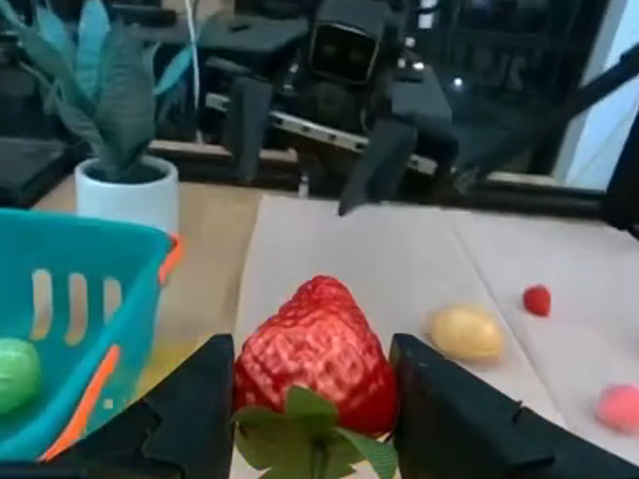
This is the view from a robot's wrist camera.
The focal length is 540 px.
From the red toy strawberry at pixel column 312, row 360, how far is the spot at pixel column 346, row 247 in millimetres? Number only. 487
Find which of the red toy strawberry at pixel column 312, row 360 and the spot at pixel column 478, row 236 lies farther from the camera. spot at pixel column 478, row 236
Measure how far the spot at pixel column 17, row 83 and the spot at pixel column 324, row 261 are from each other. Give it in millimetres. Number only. 3288
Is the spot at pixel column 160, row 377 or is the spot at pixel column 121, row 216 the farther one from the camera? spot at pixel column 121, row 216
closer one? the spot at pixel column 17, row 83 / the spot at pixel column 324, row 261 spot at pixel column 324, row 261
